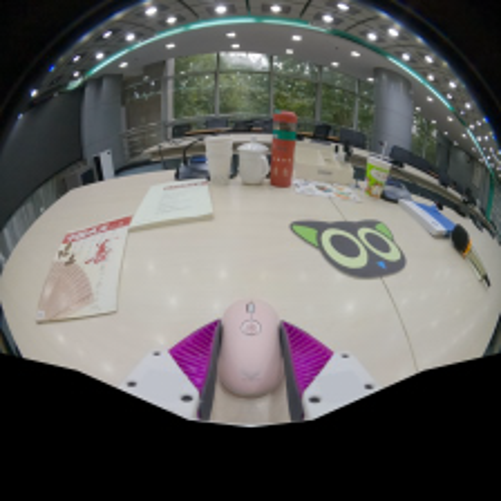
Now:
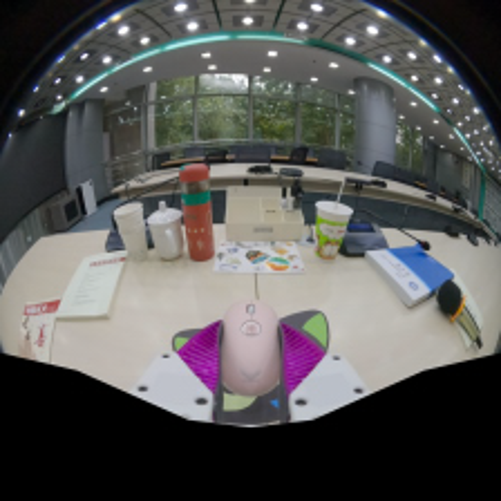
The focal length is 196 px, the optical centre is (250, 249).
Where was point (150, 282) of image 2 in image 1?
[245, 196]
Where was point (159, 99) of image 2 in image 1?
[178, 74]
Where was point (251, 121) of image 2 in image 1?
[272, 98]
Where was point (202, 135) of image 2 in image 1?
[221, 109]
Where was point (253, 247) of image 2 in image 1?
[318, 183]
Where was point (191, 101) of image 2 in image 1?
[211, 77]
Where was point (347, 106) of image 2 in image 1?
[366, 92]
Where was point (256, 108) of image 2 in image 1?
[274, 86]
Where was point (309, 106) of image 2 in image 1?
[327, 88]
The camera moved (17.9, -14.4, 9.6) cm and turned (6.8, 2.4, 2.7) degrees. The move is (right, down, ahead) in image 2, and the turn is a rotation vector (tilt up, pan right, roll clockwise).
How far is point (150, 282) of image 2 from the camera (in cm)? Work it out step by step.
In image 1: (245, 196)
Lens distortion: too large to triangulate
Depth by eye ≈ 38.4 cm
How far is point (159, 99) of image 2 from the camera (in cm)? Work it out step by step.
In image 1: (178, 74)
Lens distortion: too large to triangulate
Depth by eye ≈ 344.0 cm
